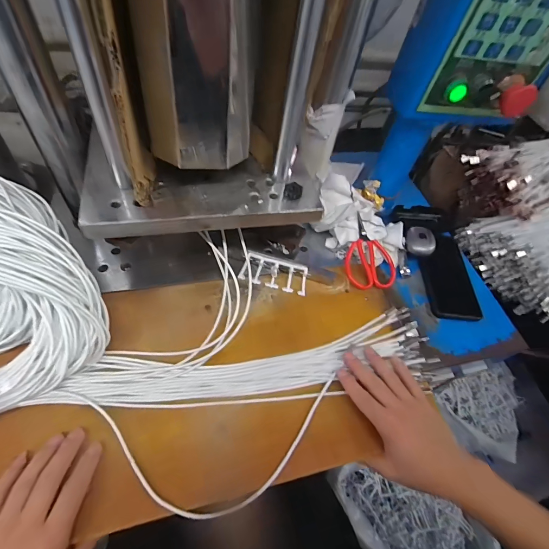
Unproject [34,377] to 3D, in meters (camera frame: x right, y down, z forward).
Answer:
(-0.243, 0.104, 0.322)

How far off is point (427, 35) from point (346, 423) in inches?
18.52

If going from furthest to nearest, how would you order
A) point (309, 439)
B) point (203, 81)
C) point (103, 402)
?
point (309, 439), point (103, 402), point (203, 81)

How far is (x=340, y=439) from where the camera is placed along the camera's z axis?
37.7cm

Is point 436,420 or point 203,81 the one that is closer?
point 203,81

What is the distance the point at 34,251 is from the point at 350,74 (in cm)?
41.3

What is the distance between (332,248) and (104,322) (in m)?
0.347

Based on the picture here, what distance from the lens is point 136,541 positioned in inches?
18.94

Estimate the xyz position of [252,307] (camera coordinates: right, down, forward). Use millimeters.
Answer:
(-31, 47, 445)

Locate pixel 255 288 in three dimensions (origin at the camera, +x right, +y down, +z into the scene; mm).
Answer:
(-27, 21, 458)

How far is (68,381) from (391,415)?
0.357 metres

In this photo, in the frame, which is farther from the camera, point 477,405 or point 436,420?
point 477,405

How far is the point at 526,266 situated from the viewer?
0.560 meters

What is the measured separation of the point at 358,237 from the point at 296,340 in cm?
20.2

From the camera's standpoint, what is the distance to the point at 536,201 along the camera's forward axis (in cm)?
59.9

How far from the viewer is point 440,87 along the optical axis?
0.399m

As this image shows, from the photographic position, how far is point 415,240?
52.2 cm

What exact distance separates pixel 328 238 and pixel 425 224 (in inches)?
7.76

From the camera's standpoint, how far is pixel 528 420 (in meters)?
1.004

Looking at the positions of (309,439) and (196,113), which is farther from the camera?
(309,439)

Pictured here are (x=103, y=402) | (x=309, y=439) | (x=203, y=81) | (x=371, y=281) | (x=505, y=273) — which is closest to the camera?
(x=203, y=81)

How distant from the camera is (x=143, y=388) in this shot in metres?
0.359

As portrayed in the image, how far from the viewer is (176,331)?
0.408m
